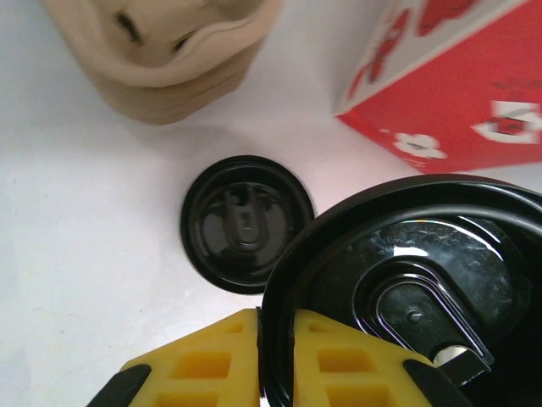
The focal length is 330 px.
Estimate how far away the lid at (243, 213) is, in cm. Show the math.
Real size ≈ 8.7 cm
Edges: (202, 275), (278, 163)
Size in the image = √((278 − 202)² + (275 − 163)²) = 135 px
Distance = focal length × real size / size in the image = 330 × 8.7 / 135 = 21.3 cm
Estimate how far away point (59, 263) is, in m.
0.237
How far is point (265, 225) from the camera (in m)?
0.231
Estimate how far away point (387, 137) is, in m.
0.266
